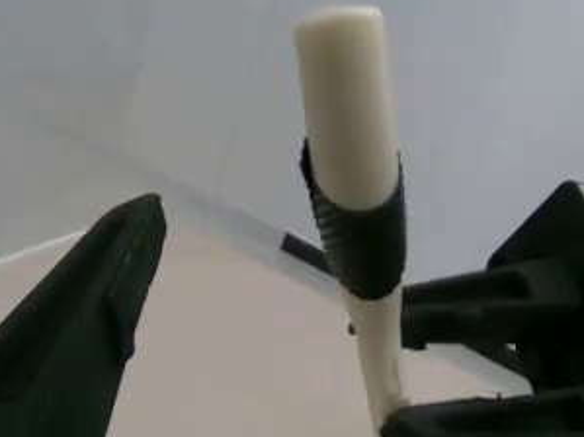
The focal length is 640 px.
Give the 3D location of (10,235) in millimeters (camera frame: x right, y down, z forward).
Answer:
(-270, 17, 647)

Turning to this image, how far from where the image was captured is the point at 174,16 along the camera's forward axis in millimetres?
727

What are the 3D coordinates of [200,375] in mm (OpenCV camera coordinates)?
(-80, 140, 572)

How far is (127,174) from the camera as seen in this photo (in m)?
0.78

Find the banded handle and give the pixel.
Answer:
(350, 213)

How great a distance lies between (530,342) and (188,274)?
1.836 feet

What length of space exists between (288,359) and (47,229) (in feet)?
0.94

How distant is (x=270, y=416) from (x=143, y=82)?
1.295ft

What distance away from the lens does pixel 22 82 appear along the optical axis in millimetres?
583

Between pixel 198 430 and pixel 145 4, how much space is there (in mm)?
430

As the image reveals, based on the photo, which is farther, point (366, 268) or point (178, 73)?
point (178, 73)

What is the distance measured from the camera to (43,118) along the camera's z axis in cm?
62.3

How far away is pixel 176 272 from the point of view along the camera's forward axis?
0.71 m

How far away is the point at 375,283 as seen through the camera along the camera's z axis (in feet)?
0.35

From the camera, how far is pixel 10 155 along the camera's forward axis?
605 millimetres

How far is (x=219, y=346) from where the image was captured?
0.62 metres
